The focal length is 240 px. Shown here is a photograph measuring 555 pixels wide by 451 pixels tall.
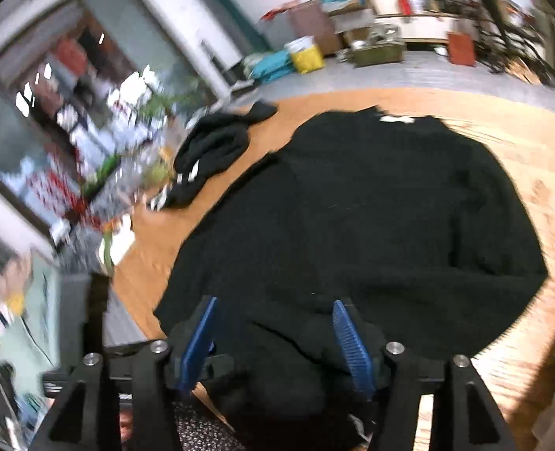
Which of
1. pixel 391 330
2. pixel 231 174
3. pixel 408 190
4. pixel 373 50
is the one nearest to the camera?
pixel 391 330

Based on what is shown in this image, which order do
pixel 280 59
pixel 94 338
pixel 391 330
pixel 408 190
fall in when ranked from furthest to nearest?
pixel 280 59
pixel 408 190
pixel 391 330
pixel 94 338

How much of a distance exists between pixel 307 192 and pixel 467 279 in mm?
236

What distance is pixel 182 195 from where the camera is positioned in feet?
1.757

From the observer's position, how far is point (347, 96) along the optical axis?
0.527 m

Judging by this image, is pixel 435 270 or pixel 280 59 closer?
pixel 435 270

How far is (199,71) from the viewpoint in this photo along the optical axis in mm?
2567

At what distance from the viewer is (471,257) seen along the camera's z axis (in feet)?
0.618

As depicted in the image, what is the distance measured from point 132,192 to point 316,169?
2.331 feet

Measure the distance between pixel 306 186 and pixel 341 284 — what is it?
15.8cm

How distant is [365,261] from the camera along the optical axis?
0.246 m

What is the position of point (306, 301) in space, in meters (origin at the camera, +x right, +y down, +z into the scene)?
(0.031, 0.081, 0.250)

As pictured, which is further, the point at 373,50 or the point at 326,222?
the point at 373,50

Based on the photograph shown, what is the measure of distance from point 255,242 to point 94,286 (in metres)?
0.230

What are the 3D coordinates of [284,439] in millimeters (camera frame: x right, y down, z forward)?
(9, 202, 164)

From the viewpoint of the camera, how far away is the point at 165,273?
0.421 m

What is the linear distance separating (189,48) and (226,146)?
2851mm

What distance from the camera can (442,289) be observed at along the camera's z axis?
188 millimetres

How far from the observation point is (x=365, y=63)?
1.782 meters

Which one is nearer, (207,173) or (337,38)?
(207,173)

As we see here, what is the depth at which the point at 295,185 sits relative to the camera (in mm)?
362

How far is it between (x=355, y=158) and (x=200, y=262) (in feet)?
0.936

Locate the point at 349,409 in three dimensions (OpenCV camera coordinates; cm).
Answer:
(6.5, 16.0, 16.1)
